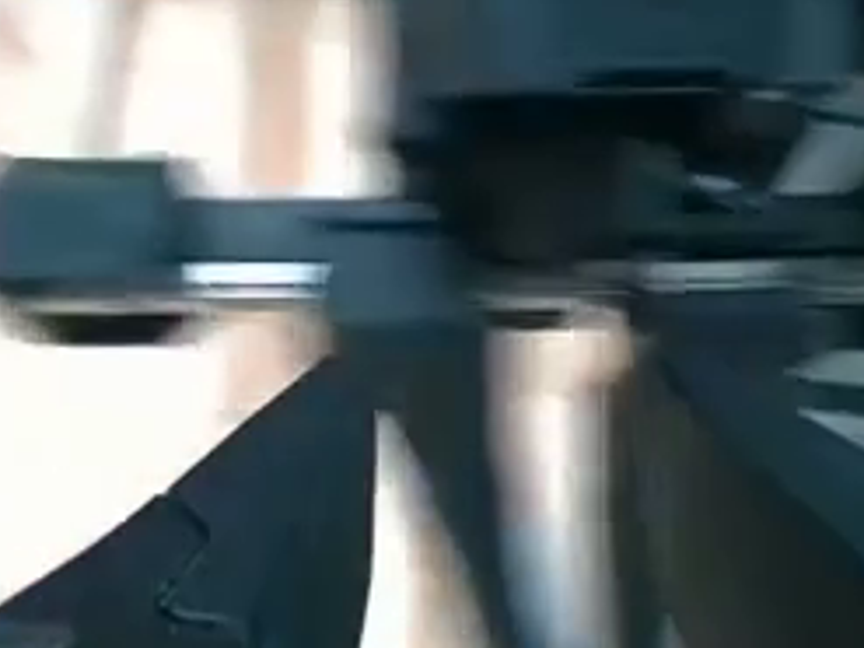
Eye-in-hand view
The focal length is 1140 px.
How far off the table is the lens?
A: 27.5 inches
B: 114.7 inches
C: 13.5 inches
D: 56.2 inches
C
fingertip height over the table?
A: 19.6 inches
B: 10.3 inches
B
